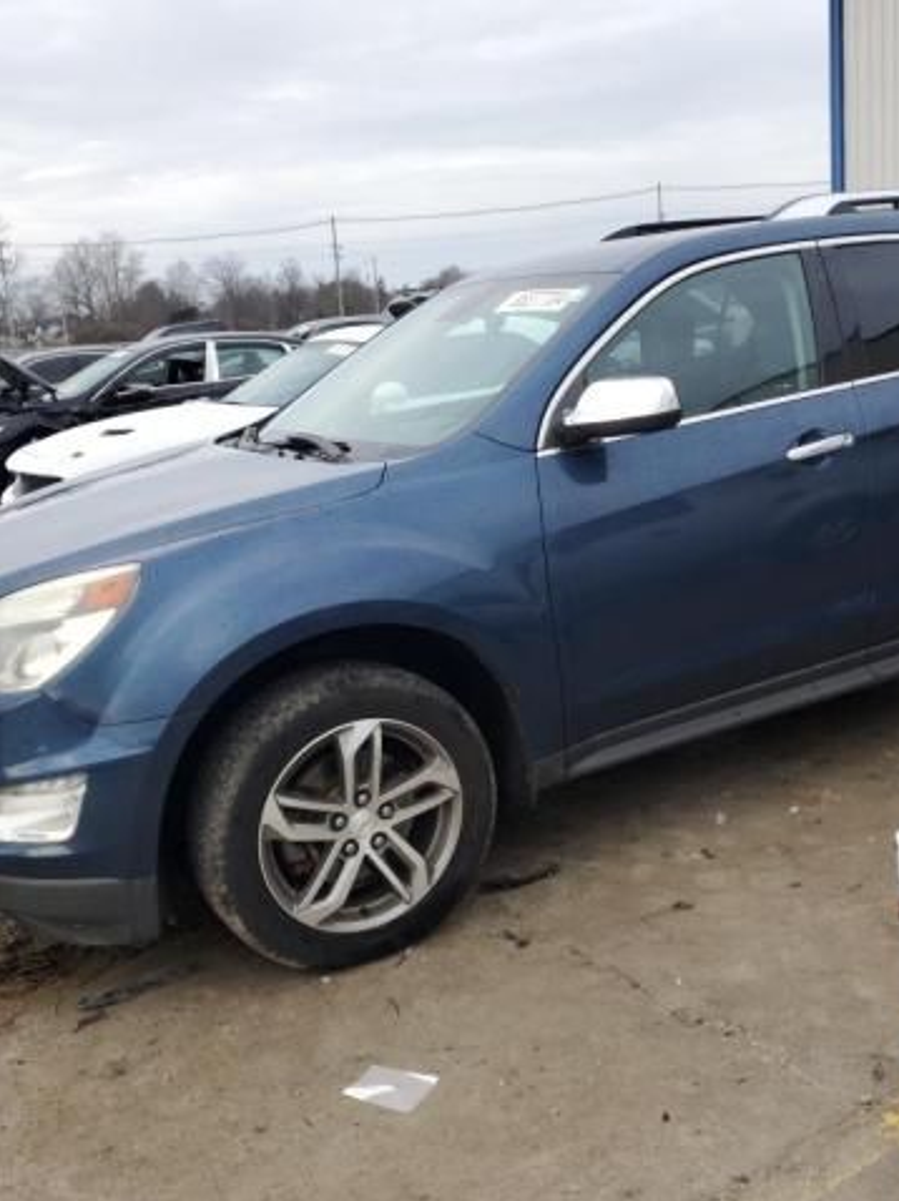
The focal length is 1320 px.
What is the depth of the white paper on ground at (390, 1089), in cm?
292.6
